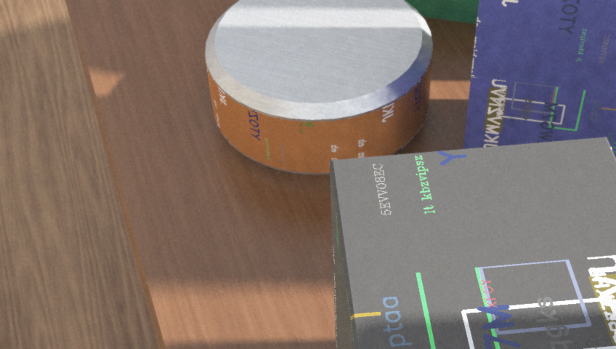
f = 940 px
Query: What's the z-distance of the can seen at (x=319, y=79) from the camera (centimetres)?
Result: approximately 33.1 cm
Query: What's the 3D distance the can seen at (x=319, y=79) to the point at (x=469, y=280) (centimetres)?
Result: approximately 14.3 cm
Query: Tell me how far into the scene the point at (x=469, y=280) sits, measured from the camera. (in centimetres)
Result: approximately 20.3 cm
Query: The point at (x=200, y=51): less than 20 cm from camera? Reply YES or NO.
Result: NO
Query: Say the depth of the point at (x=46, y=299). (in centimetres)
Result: approximately 113.0 cm
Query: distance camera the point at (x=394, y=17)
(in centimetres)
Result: approximately 35.5 cm
